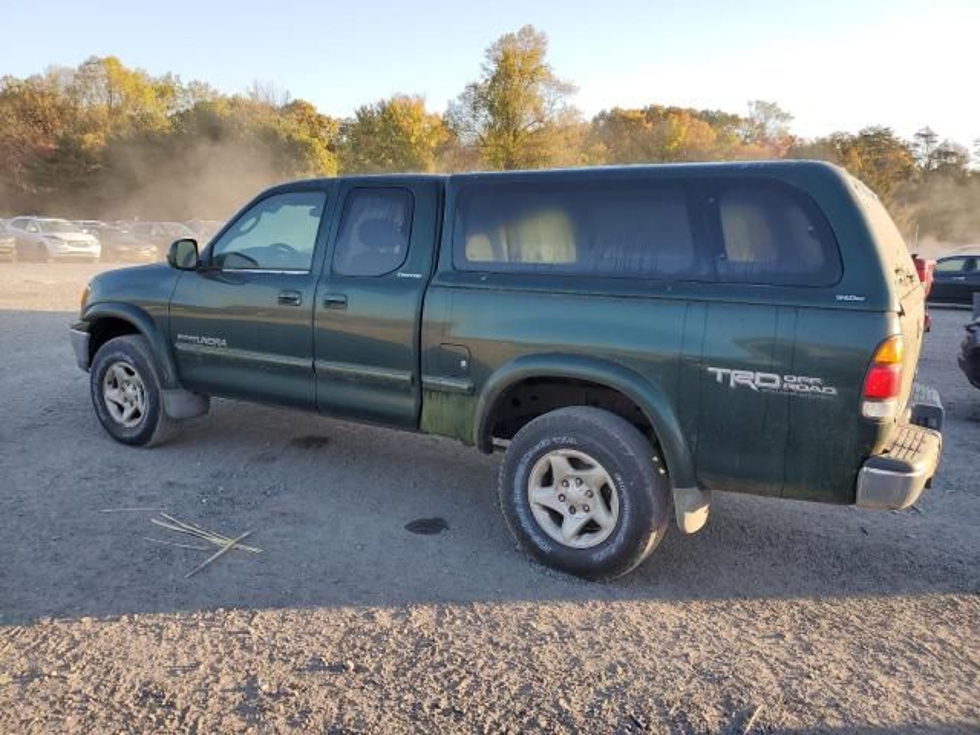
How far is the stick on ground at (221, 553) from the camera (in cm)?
377.7
